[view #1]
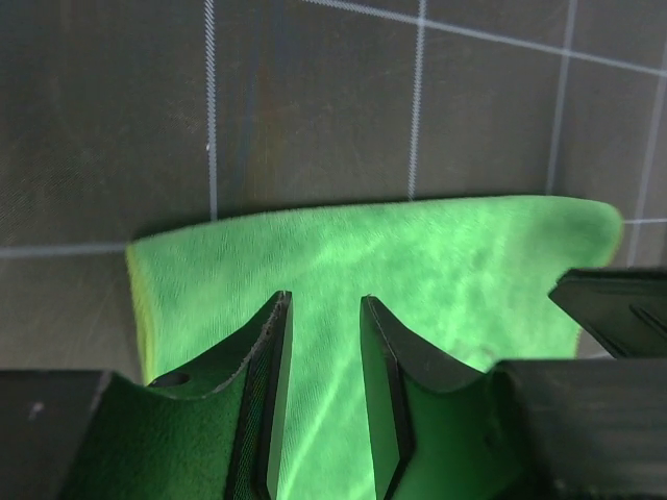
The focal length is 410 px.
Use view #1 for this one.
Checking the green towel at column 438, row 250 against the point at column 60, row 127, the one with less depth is the point at column 60, row 127.
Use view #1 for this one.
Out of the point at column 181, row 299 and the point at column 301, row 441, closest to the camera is the point at column 181, row 299.
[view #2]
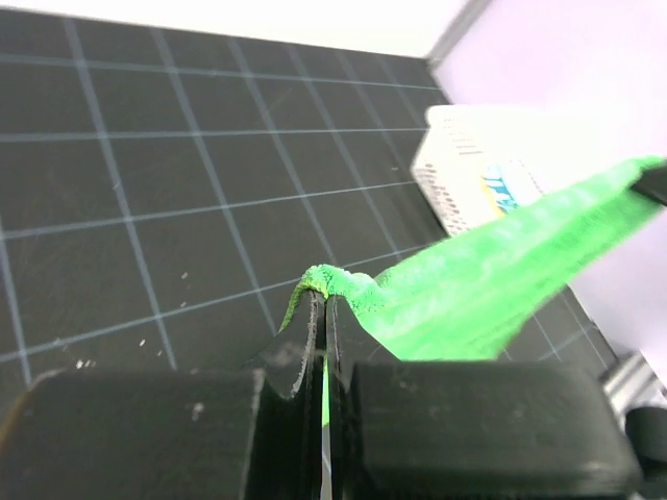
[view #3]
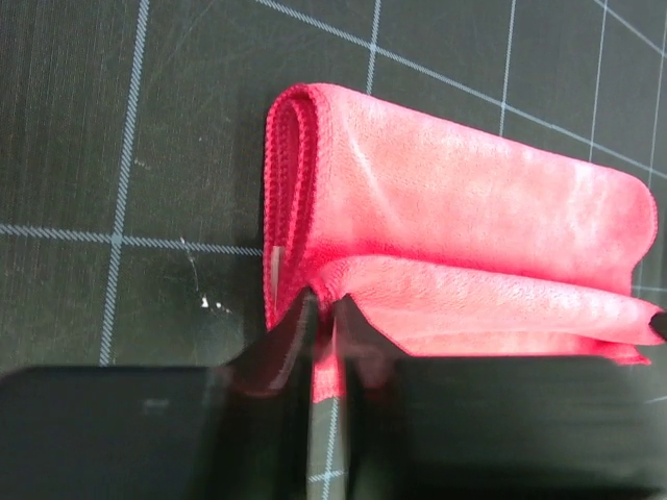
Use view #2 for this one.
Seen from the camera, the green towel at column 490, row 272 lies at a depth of 0.193 meters.
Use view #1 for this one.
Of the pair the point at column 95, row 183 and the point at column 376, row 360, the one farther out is the point at column 95, row 183.
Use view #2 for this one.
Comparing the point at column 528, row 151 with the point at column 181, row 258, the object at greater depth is the point at column 528, row 151.
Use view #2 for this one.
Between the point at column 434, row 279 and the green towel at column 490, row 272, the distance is 0.036 meters.
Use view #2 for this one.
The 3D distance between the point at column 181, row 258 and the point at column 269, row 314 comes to 0.107 meters.
